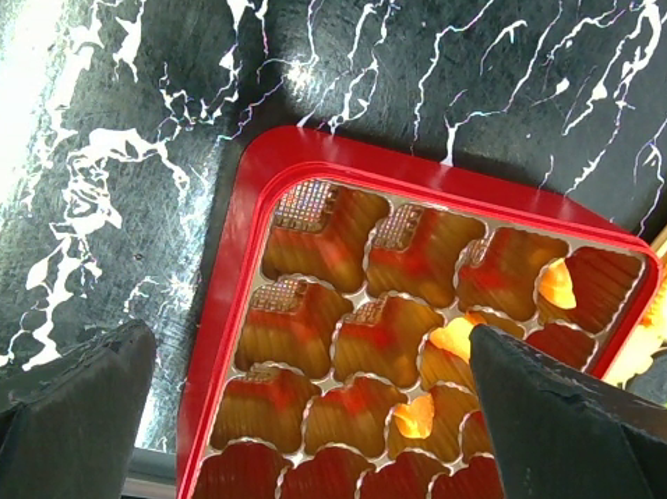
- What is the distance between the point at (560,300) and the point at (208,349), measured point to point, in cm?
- approx. 16 centimeters
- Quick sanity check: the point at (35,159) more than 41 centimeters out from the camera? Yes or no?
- no
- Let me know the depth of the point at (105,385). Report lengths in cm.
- approx. 11 centimeters
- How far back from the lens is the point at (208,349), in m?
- approx. 0.23 meters
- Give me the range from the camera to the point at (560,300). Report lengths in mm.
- approx. 256 millimeters
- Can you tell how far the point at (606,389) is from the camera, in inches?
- approx. 4 inches
